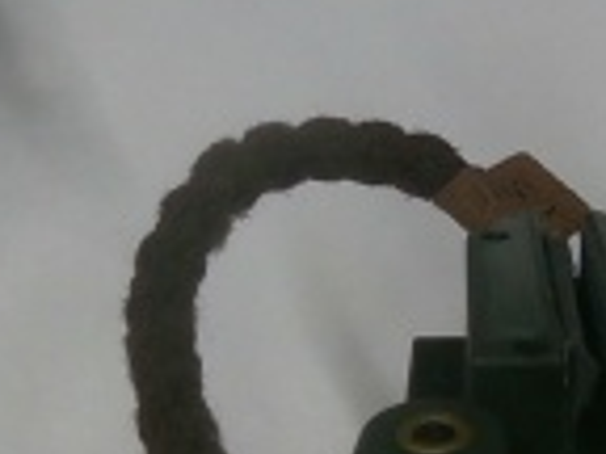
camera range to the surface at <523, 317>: 3 inches.
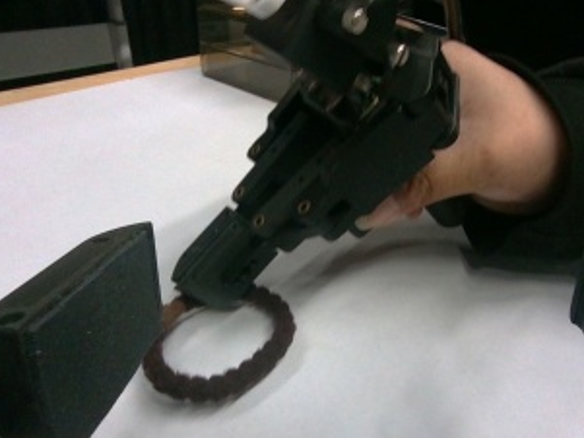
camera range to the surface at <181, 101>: 16 inches.
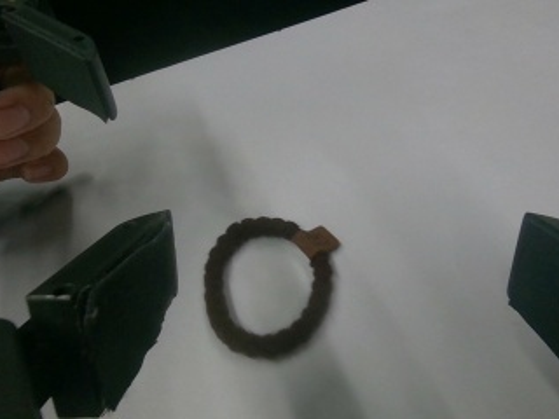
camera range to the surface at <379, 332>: 6 inches.
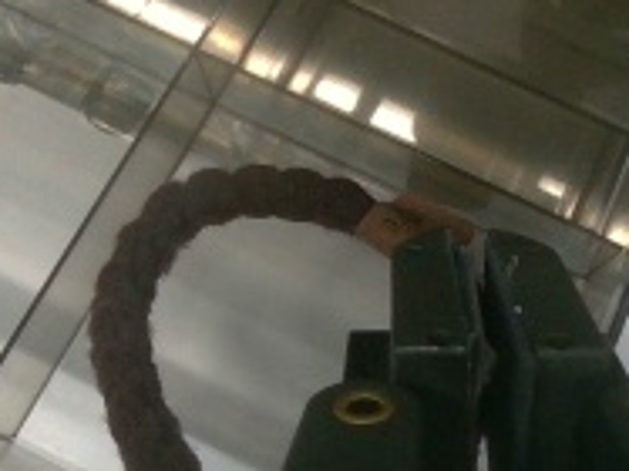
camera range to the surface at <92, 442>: 6 inches.
